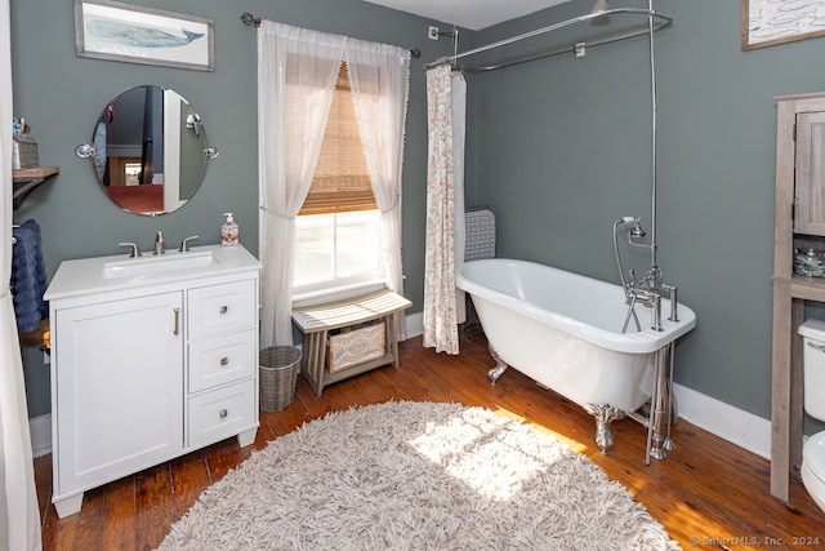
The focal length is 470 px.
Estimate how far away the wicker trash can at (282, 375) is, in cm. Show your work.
Edges: (278, 345), (278, 412)
True size ≈ 38.7 cm
Apparent size = 412 - 345 = 67 px
Distance from the camera = focal length × true size / apparent size = 470 × 38.7 / 67 = 271.5 cm
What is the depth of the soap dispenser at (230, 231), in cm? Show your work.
Edges: (229, 212), (229, 246)
True size ≈ 19.4 cm
Apparent size = 246 - 212 = 34 px
Distance from the camera = focal length × true size / apparent size = 470 × 19.4 / 34 = 268.2 cm
